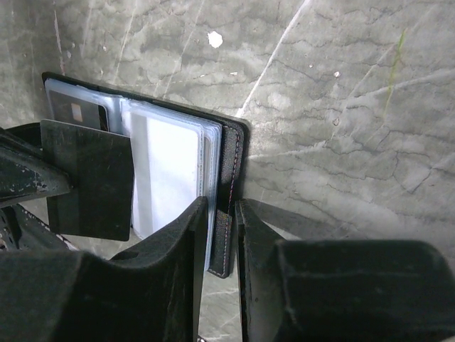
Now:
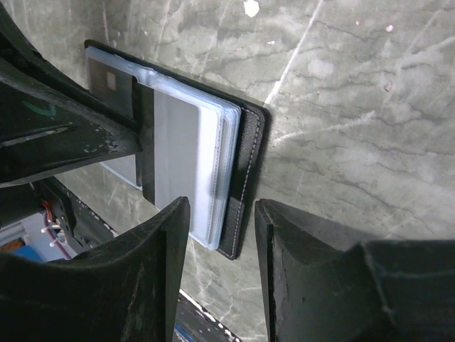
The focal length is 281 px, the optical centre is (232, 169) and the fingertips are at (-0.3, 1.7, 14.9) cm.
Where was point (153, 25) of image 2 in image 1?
[113, 42]
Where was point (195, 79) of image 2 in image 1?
[160, 99]
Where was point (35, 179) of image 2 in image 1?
out of view
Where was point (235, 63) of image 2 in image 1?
[199, 88]
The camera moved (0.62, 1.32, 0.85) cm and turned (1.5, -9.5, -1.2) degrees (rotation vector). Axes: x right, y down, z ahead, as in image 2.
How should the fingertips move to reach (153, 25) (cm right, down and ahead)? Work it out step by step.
Match in image 1: (113, 42)
Lens distortion: small
With the camera's turn undone = (113, 42) rotated by (-1.5, 9.5, 1.2) degrees = (168, 55)
Parallax in y = 55 - 25 = 30 px
Pixels from centre = 55 - 169 = -114 px
Depth = (focal length × move down - pixels from centre × move ahead) / parallax = (281 × 1.32 - (-114) × 0.85) / 30 = (370.92 - (-96.9)) / 30 = 467.82 / 30 = 15.6 cm
Right of the camera = (x - centre x) × depth / focal length = (153 - 232) × 15.6 / 281 = -4.4 cm
Down from the camera = (y - centre y) × depth / focal length = (25 - 169) × 15.6 / 281 = -8.0 cm
Offset = (right, down, depth) - fingertips = (-4.4, -8.0, 15.6) - (-0.3, 1.7, 14.9) = (-4.1, -9.7, 0.7) cm
Between the fingers? no
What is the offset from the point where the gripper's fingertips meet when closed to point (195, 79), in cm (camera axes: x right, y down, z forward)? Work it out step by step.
Match in image 1: (160, 99)
Lens distortion: small
With the camera's turn undone = (160, 99) rotated by (-1.5, 9.5, 1.2) degrees = (210, 108)
Parallax in y = 108 - 79 = 29 px
Pixels from centre = 108 - 169 = -61 px
Depth = (focal length × move down - pixels from centre × move ahead) / parallax = (281 × 1.32 - (-61) × 0.85) / 29 = (370.92 - (-51.85)) / 29 = 422.77 / 29 = 14.6 cm
Right of the camera = (x - centre x) × depth / focal length = (195 - 232) × 14.6 / 281 = -1.9 cm
Down from the camera = (y - centre y) × depth / focal length = (79 - 169) × 14.6 / 281 = -4.7 cm
Offset = (right, down, depth) - fingertips = (-1.9, -4.7, 14.6) - (-0.3, 1.7, 14.9) = (-1.6, -6.4, -0.3) cm
Between the fingers? no
